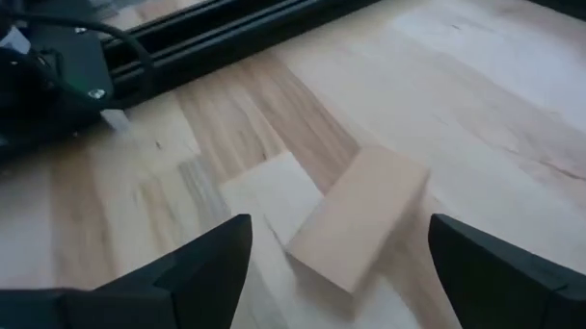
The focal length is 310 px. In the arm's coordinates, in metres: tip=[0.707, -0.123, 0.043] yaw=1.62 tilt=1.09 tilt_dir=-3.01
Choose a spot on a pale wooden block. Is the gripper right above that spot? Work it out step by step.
Pale wooden block: pixel (337, 243)
Going straight down, the gripper lands at: (344, 231)
Gap right in the image ≈ -0.003 m
Gap up in the image ≈ -0.004 m
Image right, in the arm's axes = (cos(yaw), sin(yaw)) = (cos(1.62), sin(1.62)) = (-0.049, 0.999)
Image up, in the arm's axes = (-sin(yaw), cos(yaw)) = (-0.999, -0.049)
Move = gap right · image right + gap up · image up = -0.003 · (-0.049, 0.999) + (-0.004) · (-0.999, -0.049) = (0.004, -0.003) m
Goal = tip + move = (0.707, -0.123) + (0.004, -0.003) = (0.711, -0.126) m
Length of the move = √(0.004² + (-0.003)²) = 0.005 m
Lined up (within 0.02 m)? 0.005 < 0.02, so yes
